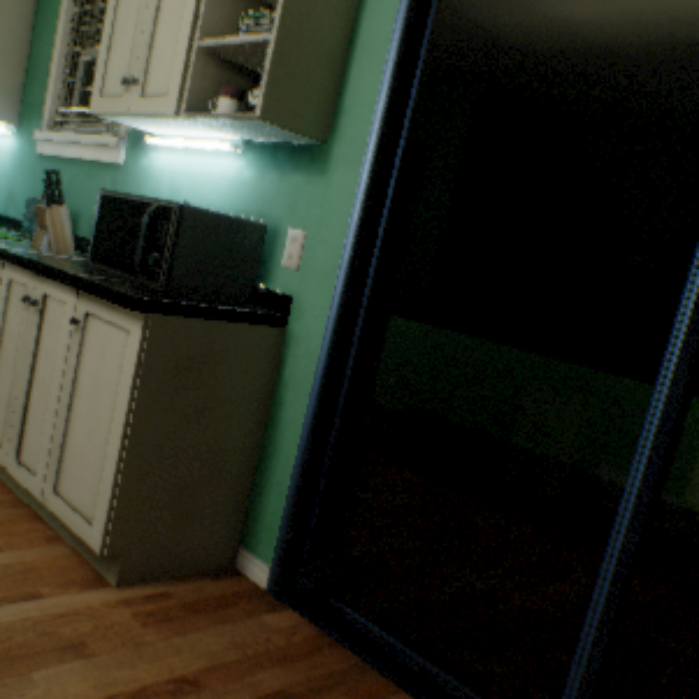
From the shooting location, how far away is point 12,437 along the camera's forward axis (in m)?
2.52

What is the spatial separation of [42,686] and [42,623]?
0.27 meters

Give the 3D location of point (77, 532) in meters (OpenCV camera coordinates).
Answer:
(-0.85, 0.57, 2.20)

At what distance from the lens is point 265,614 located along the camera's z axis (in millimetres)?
2281

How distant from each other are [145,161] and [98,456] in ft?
4.71

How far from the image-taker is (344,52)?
234 centimetres

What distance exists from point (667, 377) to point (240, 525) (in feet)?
4.68

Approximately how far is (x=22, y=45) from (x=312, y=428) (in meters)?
2.92

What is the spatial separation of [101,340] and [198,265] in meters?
0.38

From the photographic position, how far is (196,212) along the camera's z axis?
88.2 inches

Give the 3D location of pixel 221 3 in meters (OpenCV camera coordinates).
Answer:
(-0.44, -1.14, 2.40)

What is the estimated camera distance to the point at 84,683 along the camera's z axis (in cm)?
170

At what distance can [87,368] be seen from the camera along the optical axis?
224 centimetres

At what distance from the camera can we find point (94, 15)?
11.9 feet

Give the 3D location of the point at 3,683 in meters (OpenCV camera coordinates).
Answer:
(-0.80, 0.77, 1.61)

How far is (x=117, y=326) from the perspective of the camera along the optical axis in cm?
214

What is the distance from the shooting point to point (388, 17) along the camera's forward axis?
2252mm
